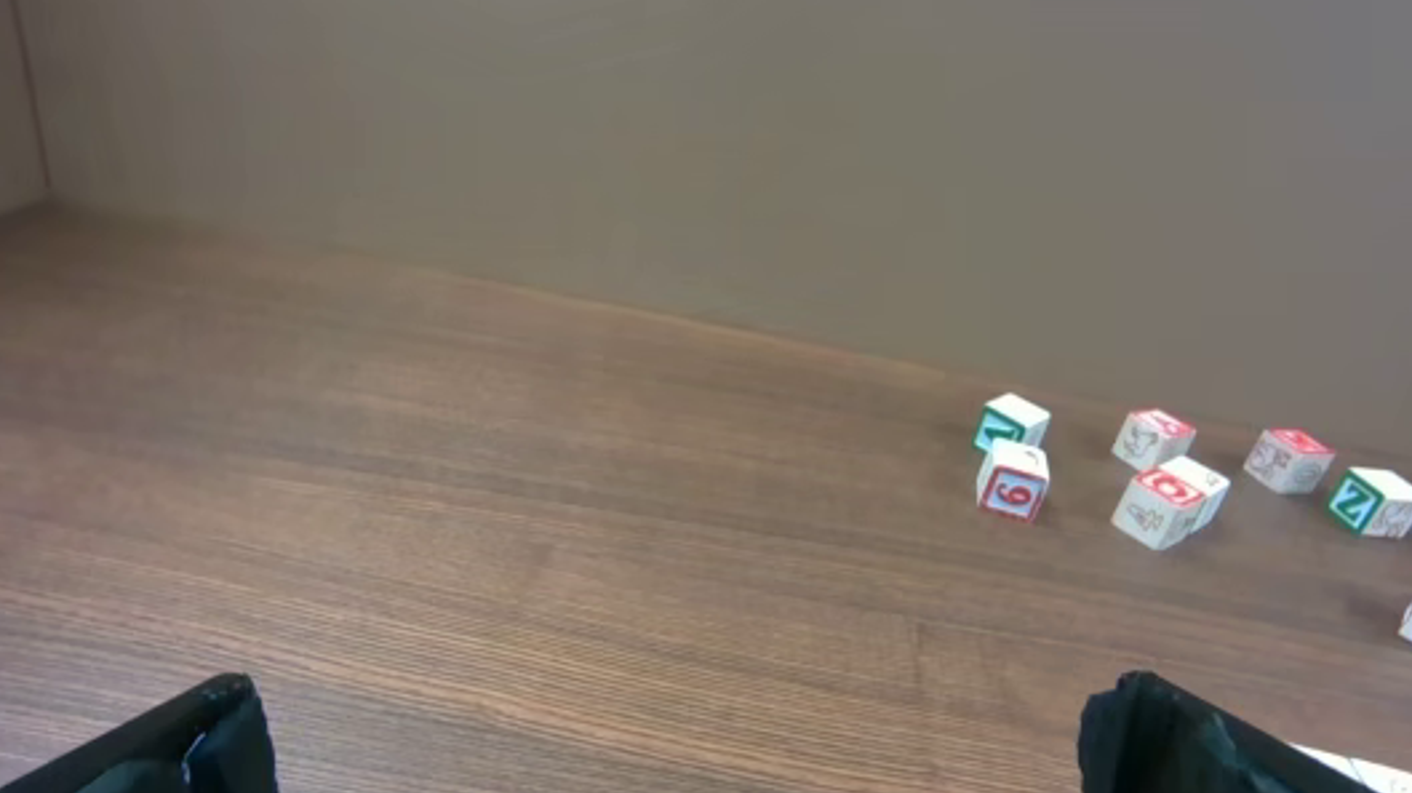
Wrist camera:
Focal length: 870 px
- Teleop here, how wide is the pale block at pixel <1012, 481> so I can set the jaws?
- The pale block at pixel <1012, 481> is approximately 3.6 cm in width.
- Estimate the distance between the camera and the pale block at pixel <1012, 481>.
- The pale block at pixel <1012, 481> is at a depth of 46.4 cm.
